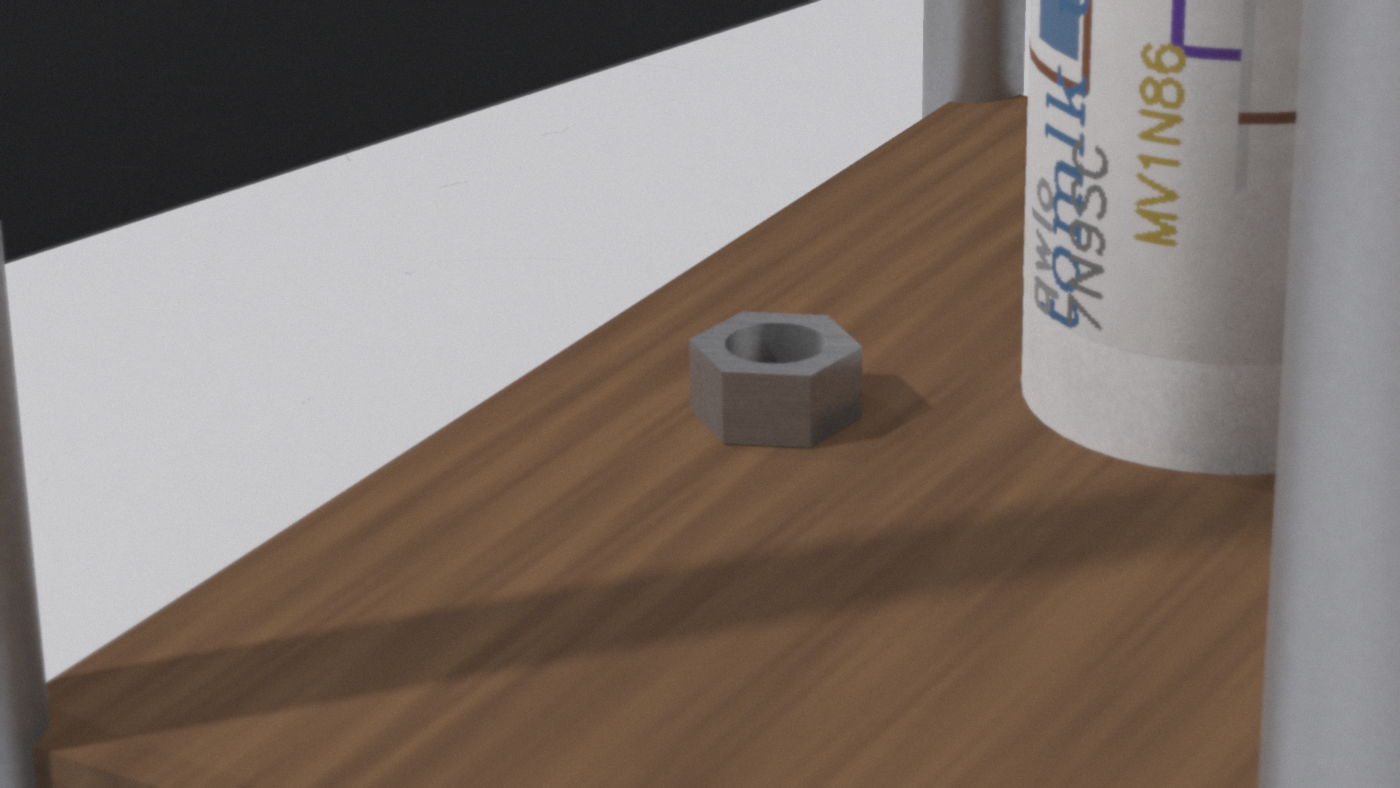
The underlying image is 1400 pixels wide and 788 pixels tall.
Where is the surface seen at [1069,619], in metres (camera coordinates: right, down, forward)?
(0.042, 0.026, 0.418)

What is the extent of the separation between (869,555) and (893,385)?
0.161 ft

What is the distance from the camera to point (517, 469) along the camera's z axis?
0.46 m

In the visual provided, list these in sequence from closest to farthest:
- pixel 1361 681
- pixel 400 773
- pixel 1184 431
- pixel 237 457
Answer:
pixel 1361 681 → pixel 400 773 → pixel 1184 431 → pixel 237 457

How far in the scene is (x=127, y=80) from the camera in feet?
10.47

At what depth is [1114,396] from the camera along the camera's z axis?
0.45 m

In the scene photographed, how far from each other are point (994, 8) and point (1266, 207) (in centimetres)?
13.9

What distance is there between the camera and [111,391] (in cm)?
51.8

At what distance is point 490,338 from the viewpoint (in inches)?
20.98

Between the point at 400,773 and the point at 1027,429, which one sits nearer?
the point at 400,773

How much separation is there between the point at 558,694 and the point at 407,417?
111mm

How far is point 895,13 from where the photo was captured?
665 millimetres

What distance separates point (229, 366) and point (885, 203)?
3.88 inches

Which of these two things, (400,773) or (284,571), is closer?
(400,773)

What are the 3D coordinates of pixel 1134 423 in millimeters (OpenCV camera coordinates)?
(54, 4, 454)

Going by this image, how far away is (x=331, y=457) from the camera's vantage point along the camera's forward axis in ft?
1.63

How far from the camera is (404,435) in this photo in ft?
1.65
